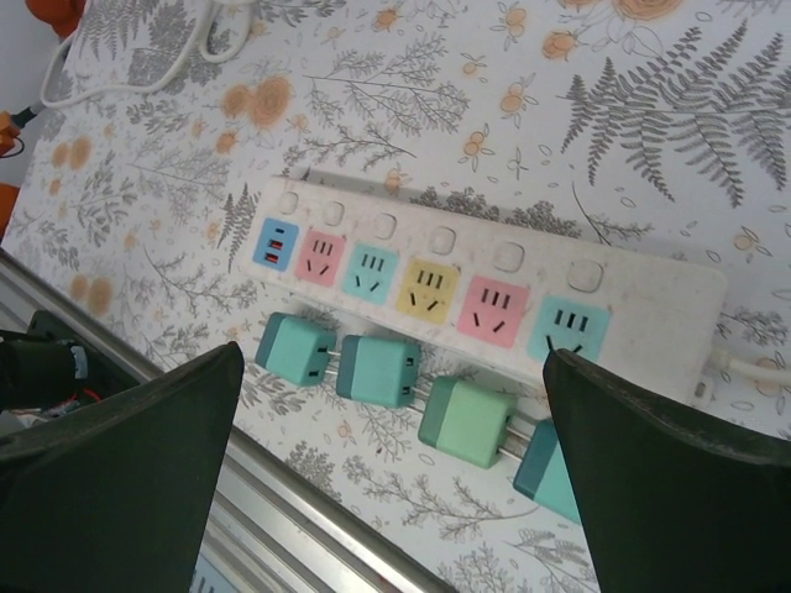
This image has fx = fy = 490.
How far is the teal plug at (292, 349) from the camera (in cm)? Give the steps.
Physical size ≈ 5.0 cm
Edges: (261, 339), (328, 361)
Apparent size = √((328 − 261)² + (361 − 339)²) = 71 px
Distance from the camera = focal length × physical size ÷ apparent size = 490 × 5.0 ÷ 71 = 34.5 cm
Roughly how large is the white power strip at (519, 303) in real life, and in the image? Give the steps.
Physical size ≈ 29.9 cm
Edges: (244, 245), (709, 344)
Apparent size = √((709 − 244)² + (344 − 245)²) = 475 px
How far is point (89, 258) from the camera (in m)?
0.509
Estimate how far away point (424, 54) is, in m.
0.349
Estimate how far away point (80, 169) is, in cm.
54.2
